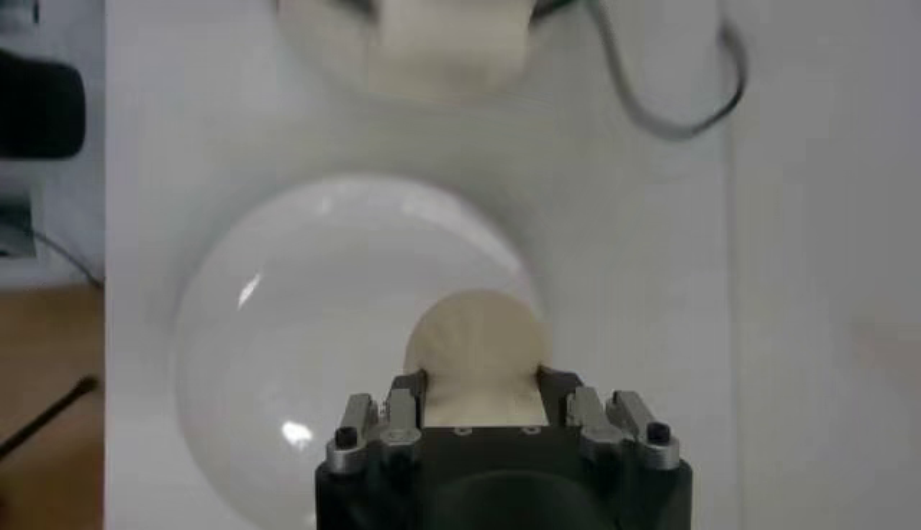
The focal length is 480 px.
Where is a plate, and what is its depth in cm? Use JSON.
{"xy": [288, 330], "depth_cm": 40.5}
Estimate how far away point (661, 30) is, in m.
0.496
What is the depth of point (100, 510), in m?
1.000
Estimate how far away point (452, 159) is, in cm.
44.8
